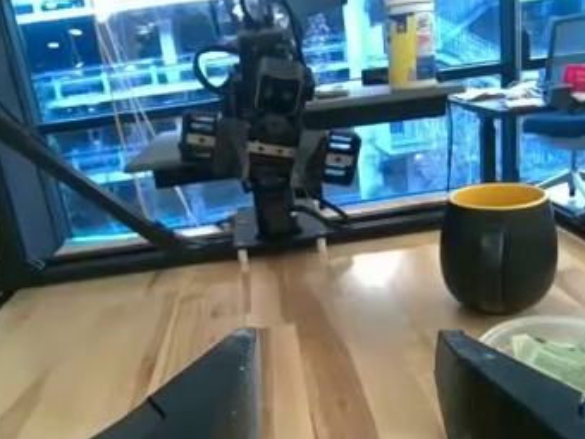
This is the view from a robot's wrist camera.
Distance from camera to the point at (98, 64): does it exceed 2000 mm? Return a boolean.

true

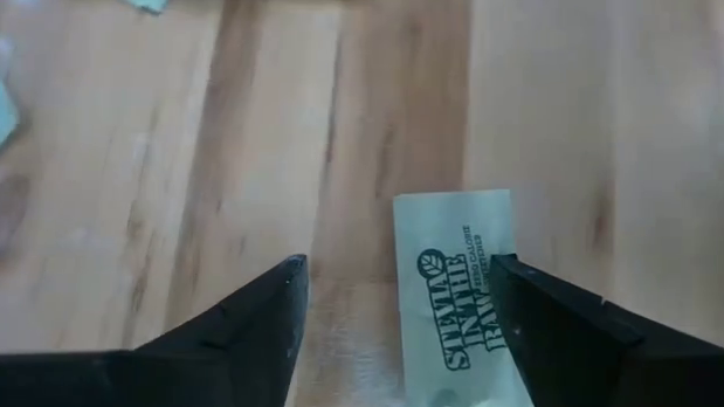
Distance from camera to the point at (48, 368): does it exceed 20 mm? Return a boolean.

true

